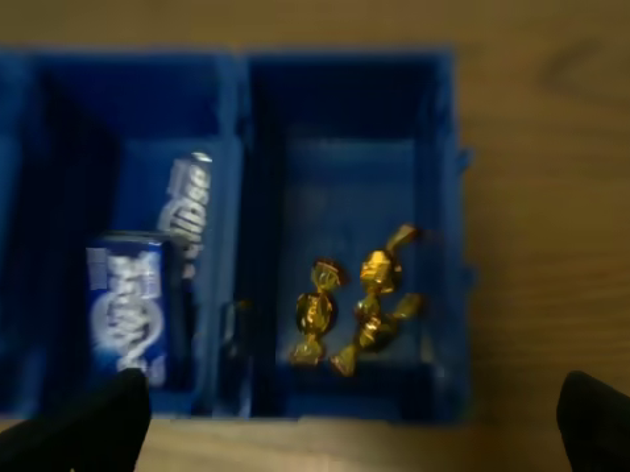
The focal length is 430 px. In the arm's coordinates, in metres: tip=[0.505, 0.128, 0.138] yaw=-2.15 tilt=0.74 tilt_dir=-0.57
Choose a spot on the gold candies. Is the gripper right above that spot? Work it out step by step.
Gold candies: pixel (376, 327)
Spot straight below the gripper: (359, 356)
Gap right in the image ~ 0.008 m
Gap up in the image ~ 0.016 m
Image right, in the arm's axes = (cos(yaw), sin(yaw)) = (cos(-2.15), sin(-2.15)) = (-0.547, -0.837)
Image up, in the arm's axes = (-sin(yaw), cos(yaw)) = (0.837, -0.547)
Move = gap right * image right + gap up * image up = 0.008 * (-0.547, -0.837) + 0.016 * (0.837, -0.547) = (0.009, -0.015) m
Goal = tip + move = (0.505, 0.128) + (0.009, -0.015) = (0.514, 0.113) m
Length of the move = sqrt(0.009**2 + (-0.015)**2) = 0.017 m
Lined up (within 0.02 m)? 0.017 < 0.02, so yes
